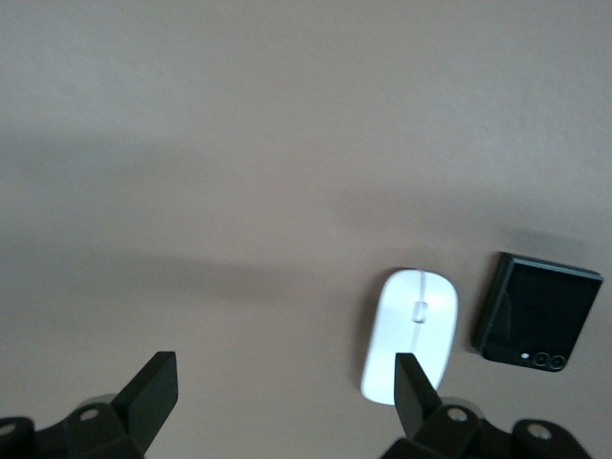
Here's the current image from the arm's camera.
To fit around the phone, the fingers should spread 8 cm.
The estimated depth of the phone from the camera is 28 cm.
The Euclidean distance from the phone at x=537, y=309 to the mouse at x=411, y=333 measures 10 cm.
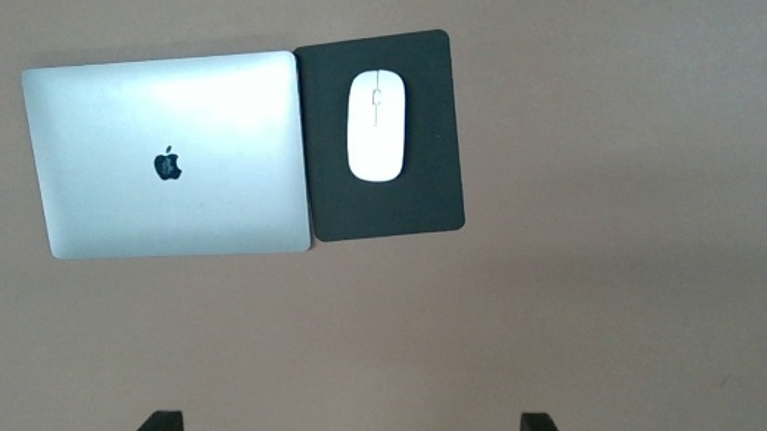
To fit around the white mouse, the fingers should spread 6 cm.
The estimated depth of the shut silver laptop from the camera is 61 cm.
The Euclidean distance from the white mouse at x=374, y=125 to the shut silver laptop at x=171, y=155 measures 22 cm.
